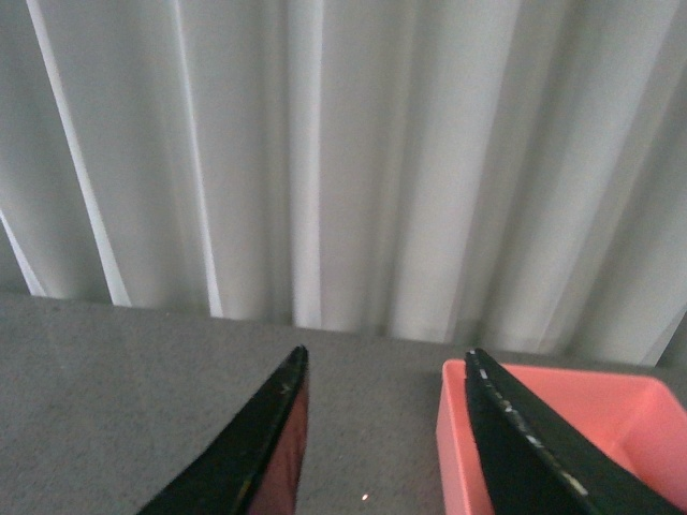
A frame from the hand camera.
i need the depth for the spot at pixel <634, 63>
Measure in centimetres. About 44.3cm.
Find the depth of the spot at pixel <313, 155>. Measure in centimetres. About 53.0cm.
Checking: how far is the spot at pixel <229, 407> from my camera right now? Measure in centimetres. About 55.0cm.
